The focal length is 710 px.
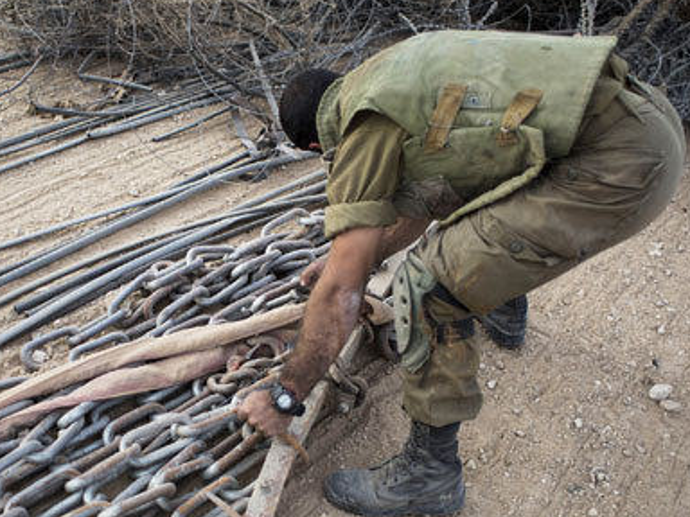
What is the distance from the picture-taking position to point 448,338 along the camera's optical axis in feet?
8.30

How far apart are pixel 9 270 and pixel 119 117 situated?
192cm

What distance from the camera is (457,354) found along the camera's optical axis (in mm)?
2526

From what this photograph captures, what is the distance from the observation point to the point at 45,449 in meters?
2.50

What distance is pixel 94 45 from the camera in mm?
5890

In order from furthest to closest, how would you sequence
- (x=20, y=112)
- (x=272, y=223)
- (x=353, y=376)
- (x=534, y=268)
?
1. (x=20, y=112)
2. (x=272, y=223)
3. (x=353, y=376)
4. (x=534, y=268)

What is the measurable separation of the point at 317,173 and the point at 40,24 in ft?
10.0

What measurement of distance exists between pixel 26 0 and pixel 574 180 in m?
5.32

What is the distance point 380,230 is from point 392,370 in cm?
124

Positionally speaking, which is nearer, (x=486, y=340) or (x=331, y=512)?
(x=331, y=512)

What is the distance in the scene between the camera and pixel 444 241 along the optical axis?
2.46 meters

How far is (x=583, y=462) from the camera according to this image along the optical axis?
10.1 feet

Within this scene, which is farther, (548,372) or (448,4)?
(448,4)

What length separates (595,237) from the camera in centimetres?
244

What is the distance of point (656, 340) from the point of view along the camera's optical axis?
12.3 feet

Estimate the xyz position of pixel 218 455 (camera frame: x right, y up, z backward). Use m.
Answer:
(-0.48, -0.75, -2.64)

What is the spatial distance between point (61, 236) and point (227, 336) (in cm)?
161

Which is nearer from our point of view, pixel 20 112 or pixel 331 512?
pixel 331 512

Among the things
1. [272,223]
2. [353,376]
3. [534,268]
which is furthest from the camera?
[272,223]

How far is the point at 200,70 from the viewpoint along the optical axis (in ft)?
18.3

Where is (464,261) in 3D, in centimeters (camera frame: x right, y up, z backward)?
(38, -1, -240)

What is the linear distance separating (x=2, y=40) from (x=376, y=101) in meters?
5.17

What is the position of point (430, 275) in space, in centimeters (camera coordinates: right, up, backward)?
(29, -6, -248)
